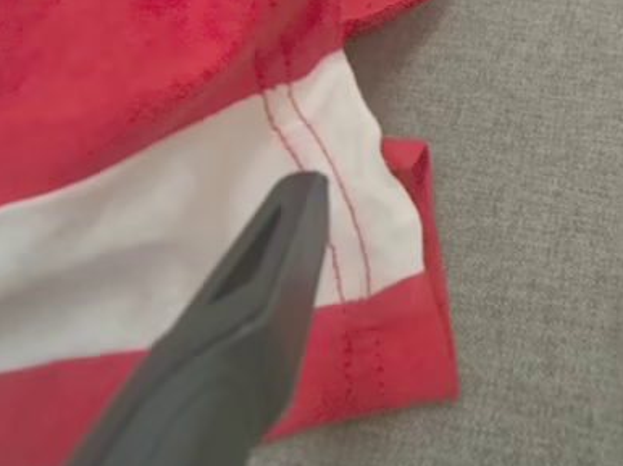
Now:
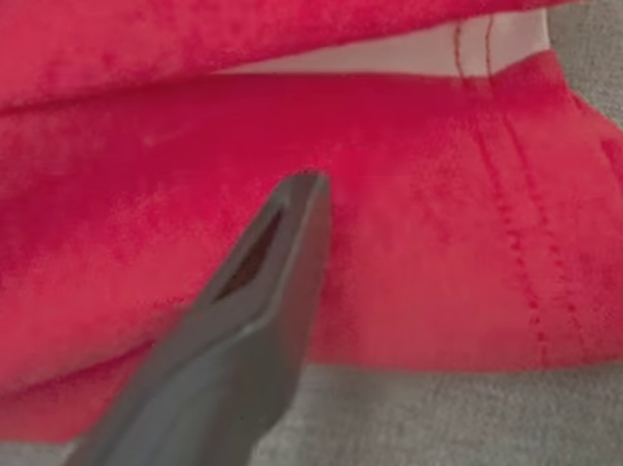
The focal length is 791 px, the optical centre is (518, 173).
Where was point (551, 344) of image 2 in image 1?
[423, 388]
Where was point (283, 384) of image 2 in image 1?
on the gripper
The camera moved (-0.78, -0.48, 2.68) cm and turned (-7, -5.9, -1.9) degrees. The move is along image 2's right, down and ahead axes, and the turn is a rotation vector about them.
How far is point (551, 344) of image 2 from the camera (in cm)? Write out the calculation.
In image 1: (423, 388)
Lens distortion: small
Corrected for the turn = (423, 388) rotated by (7, 5.9, 1.9) degrees = (501, 284)
Shift in y = 284 - 344 = -60 px
Pixels from centre = 284 - 173 = 111 px
Depth = (focal length * move down - pixels from centre * move ahead) / shift = (791 * (-0.48) - 111 * 2.68) / (-60) = (-379.68 - 297.48) / (-60) = -677.16 / (-60) = 11.3 cm
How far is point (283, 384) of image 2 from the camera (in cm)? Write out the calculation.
In image 1: it moves with the camera, so can't triangulate
Depth ≈ 8.8 cm
